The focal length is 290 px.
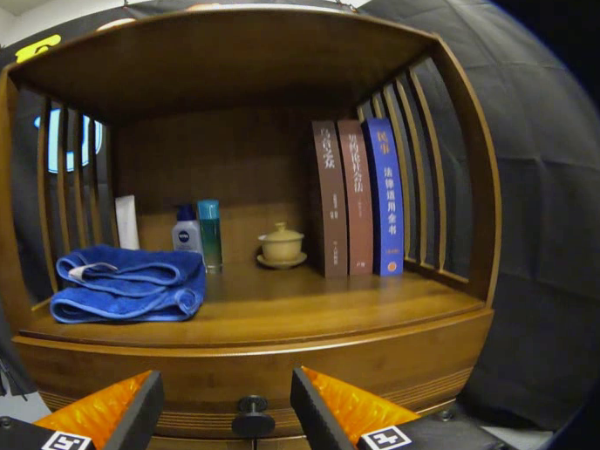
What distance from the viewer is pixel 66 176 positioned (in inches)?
12.21

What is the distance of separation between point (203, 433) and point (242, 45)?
51.6 centimetres

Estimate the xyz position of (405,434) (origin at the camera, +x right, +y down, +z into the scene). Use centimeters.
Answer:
(4.1, 7.2, 6.2)

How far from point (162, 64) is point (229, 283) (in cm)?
37.8

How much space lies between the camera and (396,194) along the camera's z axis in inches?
16.25

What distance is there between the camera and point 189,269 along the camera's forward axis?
1.082 ft

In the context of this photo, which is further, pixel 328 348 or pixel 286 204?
pixel 286 204

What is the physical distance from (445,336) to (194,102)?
1.848ft

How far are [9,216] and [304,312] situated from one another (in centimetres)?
34.9

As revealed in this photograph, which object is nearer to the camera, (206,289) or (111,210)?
(206,289)

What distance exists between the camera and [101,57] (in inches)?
8.91

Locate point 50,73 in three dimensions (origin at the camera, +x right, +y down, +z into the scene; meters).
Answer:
(-0.284, -0.244, 0.204)

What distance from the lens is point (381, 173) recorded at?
40.8 centimetres

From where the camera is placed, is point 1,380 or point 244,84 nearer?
point 244,84

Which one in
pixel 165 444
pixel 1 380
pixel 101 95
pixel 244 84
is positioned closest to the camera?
pixel 165 444

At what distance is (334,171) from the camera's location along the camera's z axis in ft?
1.362

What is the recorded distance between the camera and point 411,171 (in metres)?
0.430

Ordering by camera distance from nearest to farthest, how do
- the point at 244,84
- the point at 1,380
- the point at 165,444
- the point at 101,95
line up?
the point at 165,444, the point at 101,95, the point at 244,84, the point at 1,380

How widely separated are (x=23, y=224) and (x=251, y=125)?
0.904 metres

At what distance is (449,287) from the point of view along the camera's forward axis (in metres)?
0.334

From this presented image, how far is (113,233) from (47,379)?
0.348 metres

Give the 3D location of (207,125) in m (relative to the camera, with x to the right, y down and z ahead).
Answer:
(-0.174, -0.240, 0.533)

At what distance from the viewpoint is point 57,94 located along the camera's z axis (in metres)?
0.265
